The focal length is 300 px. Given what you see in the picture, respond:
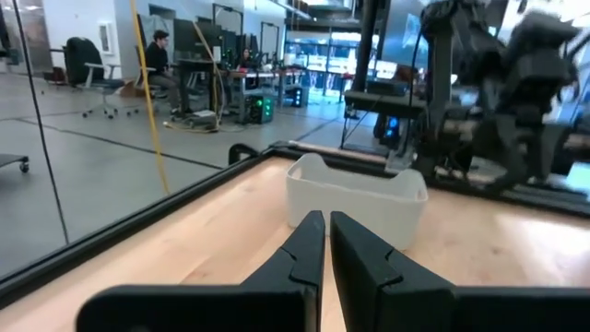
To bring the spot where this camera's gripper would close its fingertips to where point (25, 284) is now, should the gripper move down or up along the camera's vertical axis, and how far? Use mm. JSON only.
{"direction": "down", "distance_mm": 93}

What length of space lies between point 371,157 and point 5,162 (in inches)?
117.38

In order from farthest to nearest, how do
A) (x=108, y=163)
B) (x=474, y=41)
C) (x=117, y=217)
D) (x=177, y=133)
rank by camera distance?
(x=177, y=133), (x=108, y=163), (x=117, y=217), (x=474, y=41)

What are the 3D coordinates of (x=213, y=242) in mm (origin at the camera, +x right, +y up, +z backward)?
(-112, -98, -396)

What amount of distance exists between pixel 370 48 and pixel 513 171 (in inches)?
35.82

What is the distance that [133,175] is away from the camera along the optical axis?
2.588 meters

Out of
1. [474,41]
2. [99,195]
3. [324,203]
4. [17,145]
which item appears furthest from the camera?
[17,145]

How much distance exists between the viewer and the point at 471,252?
1.407 feet

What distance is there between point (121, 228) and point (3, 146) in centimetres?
375.1

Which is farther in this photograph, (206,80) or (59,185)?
(206,80)

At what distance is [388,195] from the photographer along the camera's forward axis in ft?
1.668

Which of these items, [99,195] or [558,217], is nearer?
[558,217]

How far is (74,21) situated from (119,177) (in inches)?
159.66

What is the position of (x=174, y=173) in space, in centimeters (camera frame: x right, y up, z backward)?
(-111.3, -4.9, -269.7)

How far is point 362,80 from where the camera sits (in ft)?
3.833

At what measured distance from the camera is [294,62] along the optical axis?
5.121 m

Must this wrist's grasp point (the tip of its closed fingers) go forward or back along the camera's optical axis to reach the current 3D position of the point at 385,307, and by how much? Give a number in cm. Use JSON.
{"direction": "back", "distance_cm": 5.4}

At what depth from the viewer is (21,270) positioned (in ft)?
0.960

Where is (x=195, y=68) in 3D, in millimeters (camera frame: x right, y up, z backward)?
(-1377, 1351, -4027)

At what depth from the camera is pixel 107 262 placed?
33.8 centimetres

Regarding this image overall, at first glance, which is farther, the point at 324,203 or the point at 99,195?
the point at 99,195

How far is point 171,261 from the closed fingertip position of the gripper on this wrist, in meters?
0.303

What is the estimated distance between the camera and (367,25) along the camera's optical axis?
1104 millimetres

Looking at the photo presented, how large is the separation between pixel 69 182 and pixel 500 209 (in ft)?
9.358

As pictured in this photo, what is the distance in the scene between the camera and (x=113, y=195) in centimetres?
221.5

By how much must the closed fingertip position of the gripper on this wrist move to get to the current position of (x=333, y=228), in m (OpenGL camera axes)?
(0.001, 0.000, 0.016)

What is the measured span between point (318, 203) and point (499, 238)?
0.304m
